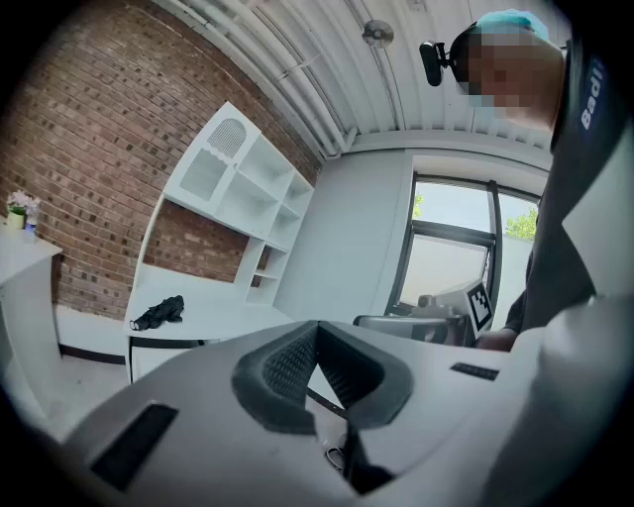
the point at x=427, y=232 depth from viewpoint = 129 centimeters
the point at x=422, y=262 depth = 129 centimeters
viewer distance to the point at x=289, y=286 = 152 centimeters
